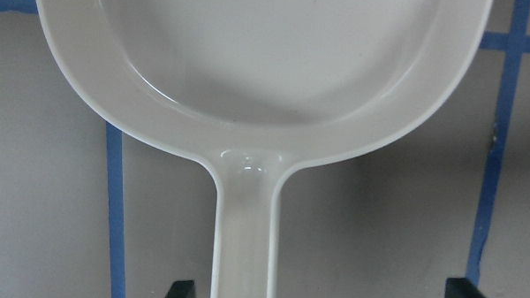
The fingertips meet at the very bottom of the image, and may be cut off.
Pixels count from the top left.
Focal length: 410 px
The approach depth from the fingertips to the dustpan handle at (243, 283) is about 36mm.
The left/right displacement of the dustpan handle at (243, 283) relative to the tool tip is 35mm to the left.
